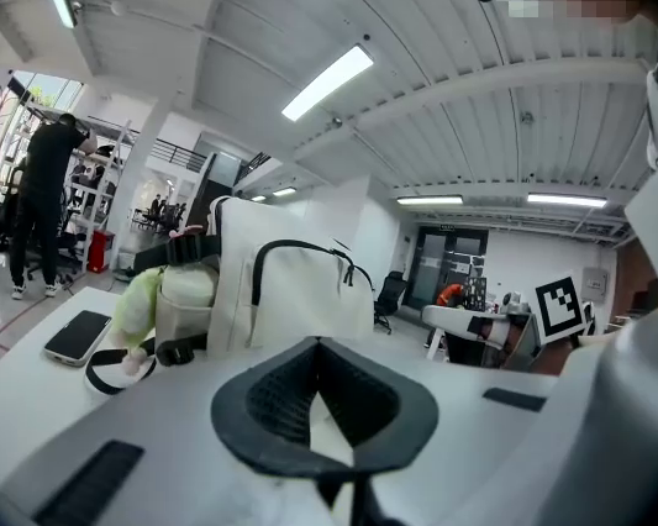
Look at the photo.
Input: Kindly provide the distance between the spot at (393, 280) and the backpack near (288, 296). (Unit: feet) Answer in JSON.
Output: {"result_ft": 11.9}
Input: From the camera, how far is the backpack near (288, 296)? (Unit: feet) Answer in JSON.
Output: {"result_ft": 0.7}
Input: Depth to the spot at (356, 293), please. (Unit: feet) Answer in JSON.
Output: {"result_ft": 1.0}
